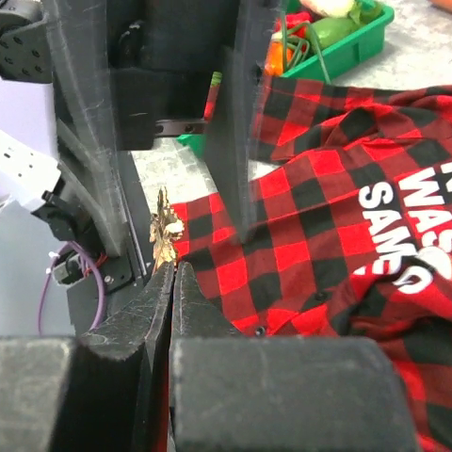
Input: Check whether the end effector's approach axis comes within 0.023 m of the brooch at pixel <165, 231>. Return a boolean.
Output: true
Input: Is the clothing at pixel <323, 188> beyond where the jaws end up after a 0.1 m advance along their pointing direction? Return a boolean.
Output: true
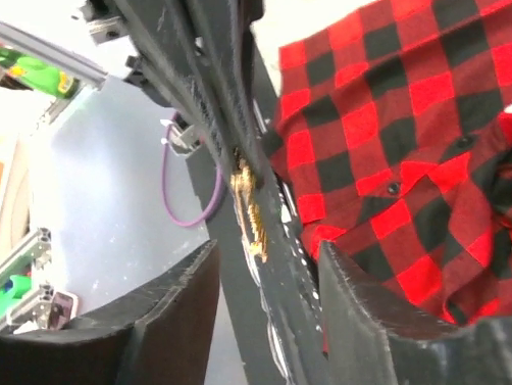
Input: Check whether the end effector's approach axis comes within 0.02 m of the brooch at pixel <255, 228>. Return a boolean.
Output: true
